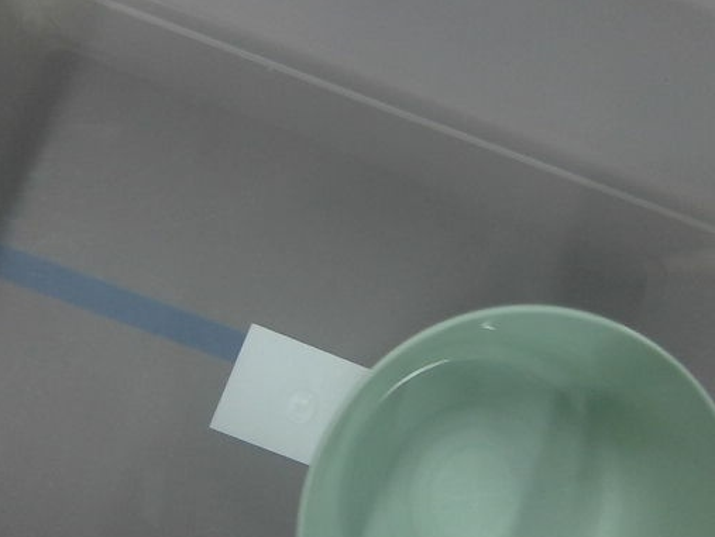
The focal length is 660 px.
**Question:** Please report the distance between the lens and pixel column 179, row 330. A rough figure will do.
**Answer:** approx. 21 centimeters

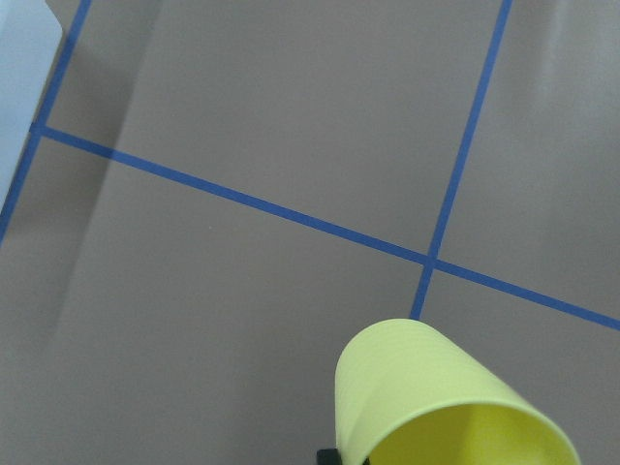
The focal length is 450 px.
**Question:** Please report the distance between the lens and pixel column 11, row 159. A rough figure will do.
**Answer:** approx. 41 centimeters

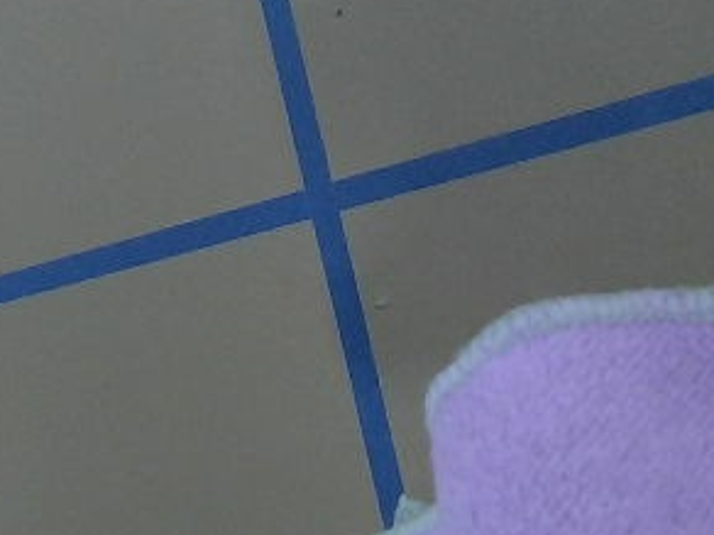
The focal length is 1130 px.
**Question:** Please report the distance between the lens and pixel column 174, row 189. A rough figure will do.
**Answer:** approx. 39 centimeters

